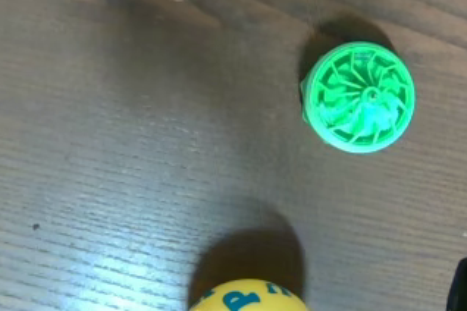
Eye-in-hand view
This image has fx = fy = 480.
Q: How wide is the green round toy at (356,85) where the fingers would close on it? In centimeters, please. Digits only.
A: 5.1
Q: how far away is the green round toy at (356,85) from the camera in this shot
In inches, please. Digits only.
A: 8.7
